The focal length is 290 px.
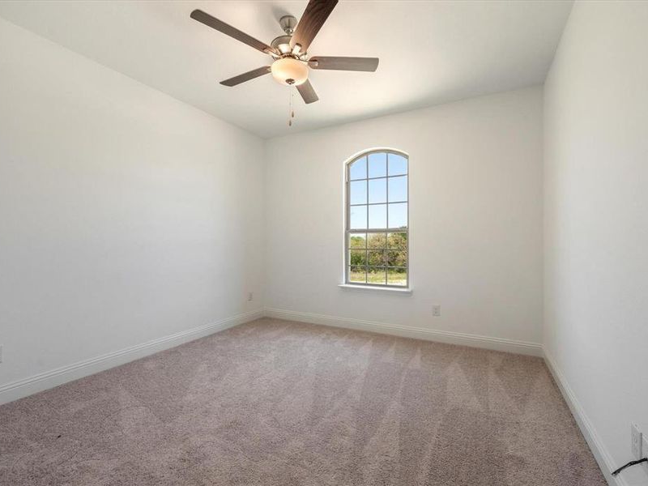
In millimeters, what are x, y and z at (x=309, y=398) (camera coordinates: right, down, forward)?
(-103, 1185, 2225)

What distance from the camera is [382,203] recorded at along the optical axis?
12.8ft

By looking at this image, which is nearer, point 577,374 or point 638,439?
point 638,439

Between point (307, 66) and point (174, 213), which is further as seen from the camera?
point (174, 213)

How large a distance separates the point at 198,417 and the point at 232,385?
46 cm

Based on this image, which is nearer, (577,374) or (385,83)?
(577,374)

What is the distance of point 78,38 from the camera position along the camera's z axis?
2.46m

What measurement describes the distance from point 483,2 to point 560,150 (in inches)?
48.6

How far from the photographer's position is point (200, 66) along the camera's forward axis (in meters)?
2.78

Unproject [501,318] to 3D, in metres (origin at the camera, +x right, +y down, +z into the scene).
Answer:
(1.94, 0.82, 3.05)

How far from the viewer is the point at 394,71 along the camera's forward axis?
2.73 meters

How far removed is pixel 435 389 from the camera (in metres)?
2.30

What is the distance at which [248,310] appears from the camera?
174 inches

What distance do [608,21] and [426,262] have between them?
98.6 inches

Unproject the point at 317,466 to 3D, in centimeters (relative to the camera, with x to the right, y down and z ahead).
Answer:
(-2, 118, 155)

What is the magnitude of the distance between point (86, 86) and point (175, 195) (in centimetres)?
120

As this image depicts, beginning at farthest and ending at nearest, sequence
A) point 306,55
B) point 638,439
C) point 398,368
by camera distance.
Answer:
1. point 398,368
2. point 306,55
3. point 638,439

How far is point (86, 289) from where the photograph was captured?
271 cm

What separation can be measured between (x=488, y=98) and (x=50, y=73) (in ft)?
13.4

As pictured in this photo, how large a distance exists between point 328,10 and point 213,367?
2965mm

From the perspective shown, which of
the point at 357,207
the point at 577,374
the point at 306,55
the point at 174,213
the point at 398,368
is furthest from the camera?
the point at 357,207

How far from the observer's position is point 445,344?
10.8 ft

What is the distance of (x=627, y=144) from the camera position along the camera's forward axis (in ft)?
3.90
